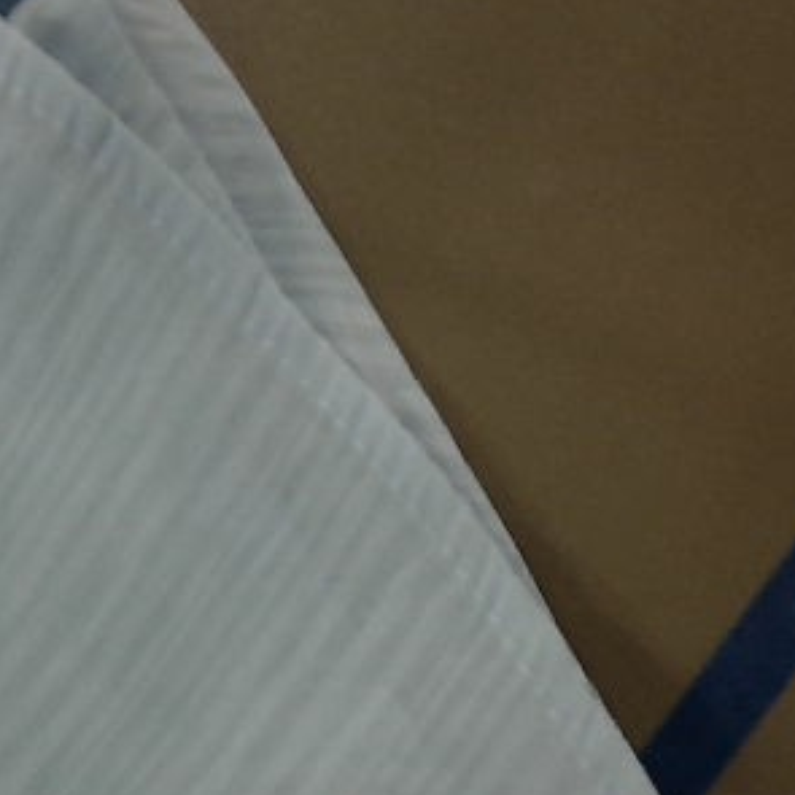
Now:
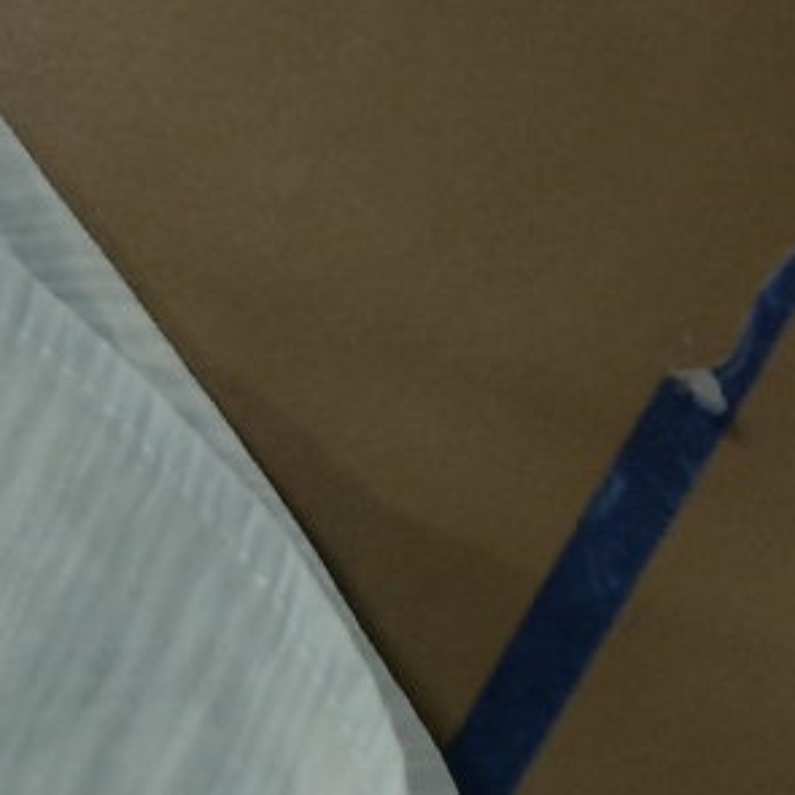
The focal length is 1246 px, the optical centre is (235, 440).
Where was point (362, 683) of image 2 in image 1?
[579, 679]
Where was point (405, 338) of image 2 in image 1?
[639, 349]
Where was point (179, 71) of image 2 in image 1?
[436, 75]
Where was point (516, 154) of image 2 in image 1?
[764, 181]
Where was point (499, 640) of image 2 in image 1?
[710, 653]
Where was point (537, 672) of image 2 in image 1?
[746, 688]
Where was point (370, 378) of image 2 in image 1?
[601, 385]
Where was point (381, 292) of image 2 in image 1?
[618, 302]
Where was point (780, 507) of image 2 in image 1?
out of view
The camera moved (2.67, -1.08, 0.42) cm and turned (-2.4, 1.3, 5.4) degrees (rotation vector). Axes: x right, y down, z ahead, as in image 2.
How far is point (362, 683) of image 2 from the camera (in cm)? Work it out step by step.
In image 1: (579, 679)
Lens distortion: small
Without the rotation = (579, 679) rotated by (2.4, -1.3, -5.4) degrees = (565, 592)
Parallax in x = 565 - 362 = 203 px
Pixels from centre = 565 - 235 = 330 px
Depth = (focal length · move right - pixels from centre · move ahead) / parallax = (1246 · 2.67 - 330 · 0.42) / 203 = (3326.82 - 138.6) / 203 = 3188.22 / 203 = 15.7 cm
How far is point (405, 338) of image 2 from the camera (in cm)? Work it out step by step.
In image 1: (639, 349)
Lens distortion: small
Without the rotation = (639, 349) rotated by (2.4, -1.3, -5.4) degrees = (597, 261)
Parallax in x = 597 - 405 = 192 px
Pixels from centre = 597 - 235 = 362 px
Depth = (focal length · move right - pixels from centre · move ahead) / parallax = (1246 · 2.67 - 362 · 0.42) / 192 = (3326.82 - 152.04) / 192 = 3174.78 / 192 = 16.5 cm
